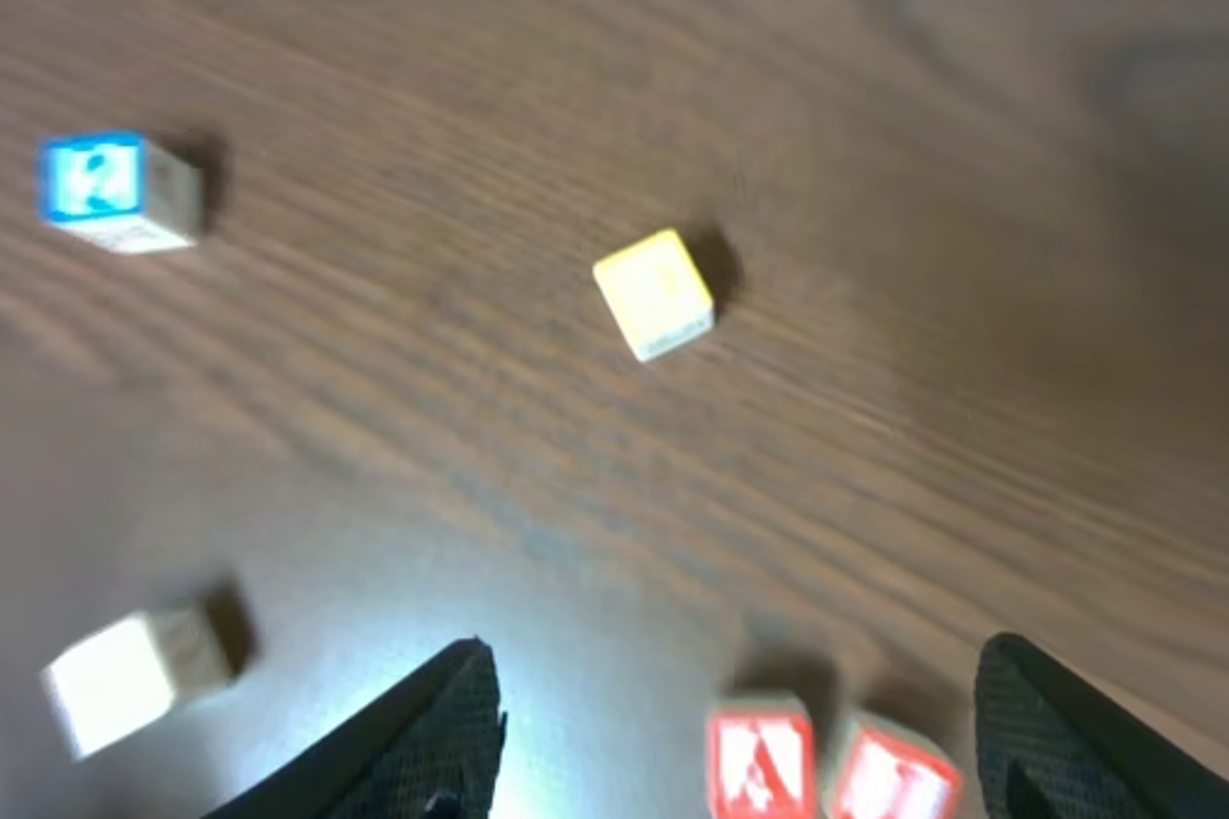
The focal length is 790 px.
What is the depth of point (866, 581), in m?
0.27
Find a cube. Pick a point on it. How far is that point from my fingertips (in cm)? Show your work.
Where the fingertips would meet: at (725, 698), depth ≈ 9.5 cm
Cube: at (118, 188), depth ≈ 25.7 cm
Forward = object depth - fingertip depth = 25.7 - 9.5 = 16.2 cm
Right of the fingertips ≈ -19.9 cm
Down from the fingertips ≈ -10.7 cm
Distance = √(forward² + right² + down²) = √(16.2² + (-19.9)² + (-10.7)²) = 27.8 cm
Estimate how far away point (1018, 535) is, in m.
0.27
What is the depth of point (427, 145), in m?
0.29
